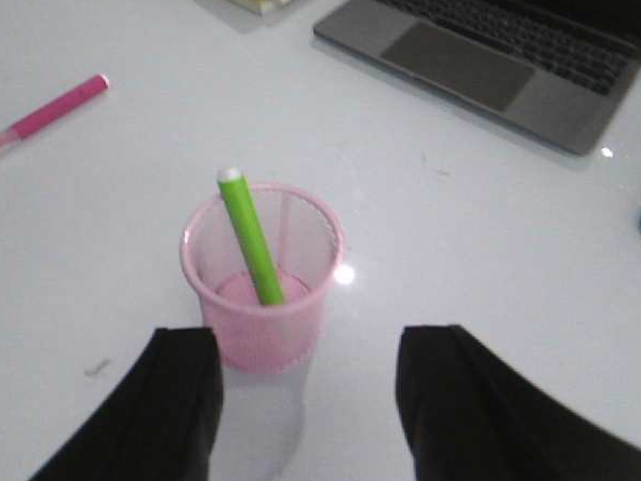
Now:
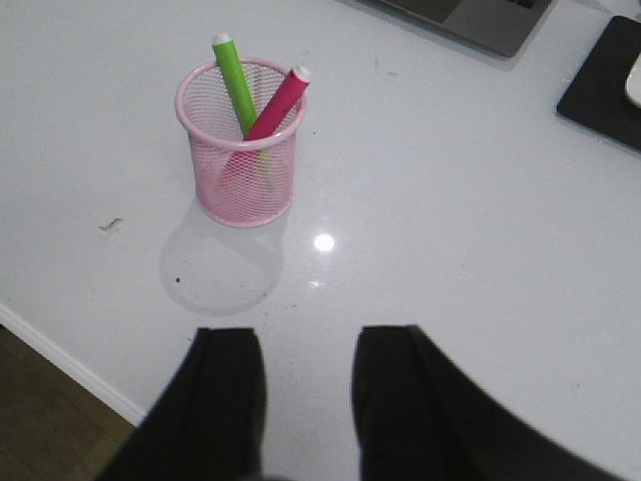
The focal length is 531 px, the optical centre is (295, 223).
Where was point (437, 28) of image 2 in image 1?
[495, 117]
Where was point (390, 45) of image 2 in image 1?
[440, 137]
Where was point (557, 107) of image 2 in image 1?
[639, 221]
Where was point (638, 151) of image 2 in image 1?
out of view
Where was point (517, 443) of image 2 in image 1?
on the gripper
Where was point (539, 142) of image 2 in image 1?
[622, 270]
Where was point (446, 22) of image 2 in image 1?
[507, 110]
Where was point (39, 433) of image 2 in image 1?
out of view
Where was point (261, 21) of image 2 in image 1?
[293, 102]
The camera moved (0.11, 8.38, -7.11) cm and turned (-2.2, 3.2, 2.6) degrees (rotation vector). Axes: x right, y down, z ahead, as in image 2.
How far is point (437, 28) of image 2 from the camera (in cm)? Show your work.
Match in image 1: (495, 117)
Lens distortion: small
Corrected for the turn = (495, 117) rotated by (2.2, -3.2, -2.6) degrees = (458, 90)
Parallax in y = 90 − 28 = 62 px
Pixels from centre = 90 − 223 = -133 px
Depth = (focal length × move down − pixels from centre × move ahead) / parallax = (531 × 8.38 − (-133) × (-7.11)) / 62 = (4449.78 − 945.63) / 62 = 3504.15 / 62 = 56.5 cm
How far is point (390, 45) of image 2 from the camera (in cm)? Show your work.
Match in image 1: (440, 137)
Lens distortion: small
Corrected for the turn = (440, 137) rotated by (2.2, -3.2, -2.6) degrees = (405, 111)
Parallax in y = 111 − 45 = 66 px
Pixels from centre = 111 − 223 = -112 px
Depth = (focal length × move down − pixels from centre × move ahead) / parallax = (531 × 8.38 − (-112) × (-7.11)) / 66 = (4449.78 − 796.32) / 66 = 3653.46 / 66 = 55.4 cm
